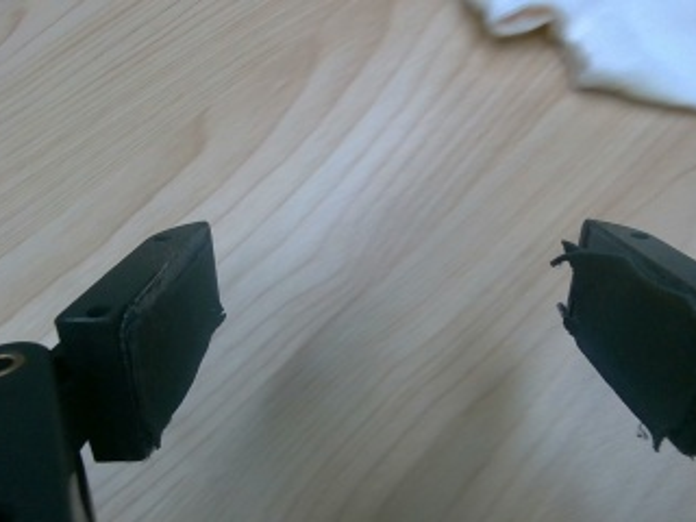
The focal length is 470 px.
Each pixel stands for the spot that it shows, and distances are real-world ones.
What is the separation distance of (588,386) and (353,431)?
0.059m

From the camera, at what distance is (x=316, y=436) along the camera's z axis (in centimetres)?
11.4

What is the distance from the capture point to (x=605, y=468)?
0.107 m

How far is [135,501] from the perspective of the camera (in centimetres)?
11.1

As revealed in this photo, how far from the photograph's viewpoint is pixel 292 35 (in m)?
0.174

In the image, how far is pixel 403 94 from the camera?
0.159 metres

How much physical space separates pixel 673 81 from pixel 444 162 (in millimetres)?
84

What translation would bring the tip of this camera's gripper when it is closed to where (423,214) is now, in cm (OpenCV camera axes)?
(1.4, -0.9, 3.1)

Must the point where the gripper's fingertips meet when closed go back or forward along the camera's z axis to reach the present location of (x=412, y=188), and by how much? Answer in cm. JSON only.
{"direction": "forward", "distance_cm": 3.5}

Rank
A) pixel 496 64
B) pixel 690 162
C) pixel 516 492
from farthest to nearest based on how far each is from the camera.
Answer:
1. pixel 496 64
2. pixel 690 162
3. pixel 516 492

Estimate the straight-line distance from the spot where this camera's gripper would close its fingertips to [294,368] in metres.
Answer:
0.041

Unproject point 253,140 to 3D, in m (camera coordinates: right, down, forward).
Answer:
(-0.031, -0.039, 0.154)

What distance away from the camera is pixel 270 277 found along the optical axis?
13.3 cm

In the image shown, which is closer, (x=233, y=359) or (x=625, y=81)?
(x=233, y=359)

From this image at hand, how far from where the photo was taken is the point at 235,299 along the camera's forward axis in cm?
13.1

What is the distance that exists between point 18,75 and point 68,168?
0.169 ft

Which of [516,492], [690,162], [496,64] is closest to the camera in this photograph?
[516,492]

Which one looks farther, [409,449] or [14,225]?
[14,225]

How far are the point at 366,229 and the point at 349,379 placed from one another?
0.043m

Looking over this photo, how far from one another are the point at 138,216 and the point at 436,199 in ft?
0.295

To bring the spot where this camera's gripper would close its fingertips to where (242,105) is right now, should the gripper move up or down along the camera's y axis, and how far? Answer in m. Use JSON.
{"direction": "up", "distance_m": 0.048}

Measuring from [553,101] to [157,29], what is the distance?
14.7 centimetres

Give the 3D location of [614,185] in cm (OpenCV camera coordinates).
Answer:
(8.0, -2.3, 13.9)

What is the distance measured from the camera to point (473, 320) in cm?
12.4

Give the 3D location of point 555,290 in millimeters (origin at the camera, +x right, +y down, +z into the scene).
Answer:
(56, 8, 126)

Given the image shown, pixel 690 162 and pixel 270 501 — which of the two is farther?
pixel 690 162

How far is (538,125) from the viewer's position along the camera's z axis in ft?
0.492
